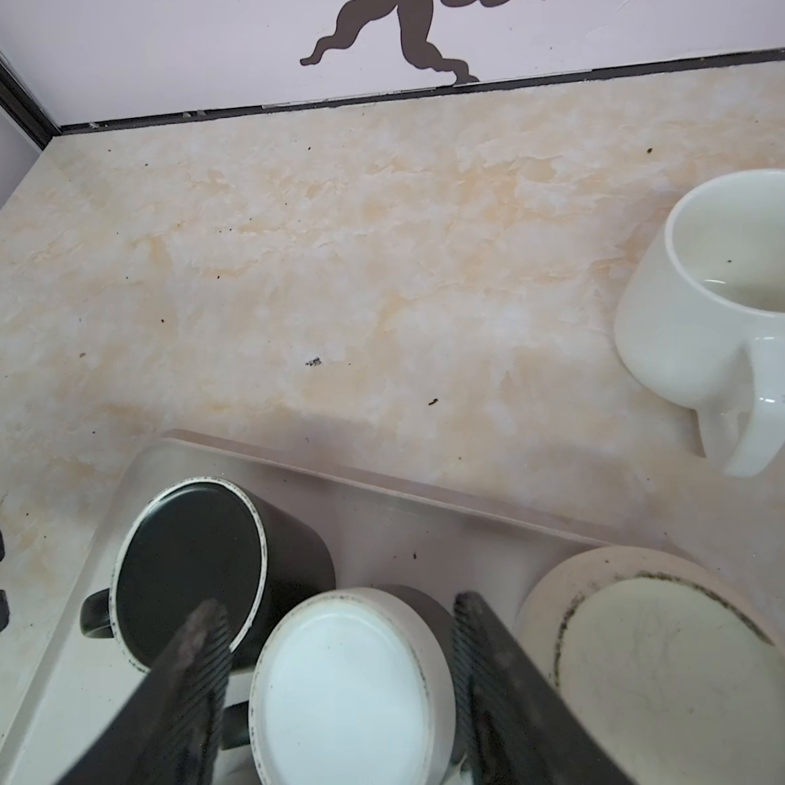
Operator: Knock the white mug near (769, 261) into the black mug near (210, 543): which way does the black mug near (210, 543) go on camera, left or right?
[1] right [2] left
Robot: [2] left
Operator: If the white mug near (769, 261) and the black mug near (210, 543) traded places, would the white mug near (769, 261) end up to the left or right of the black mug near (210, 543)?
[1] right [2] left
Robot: [2] left
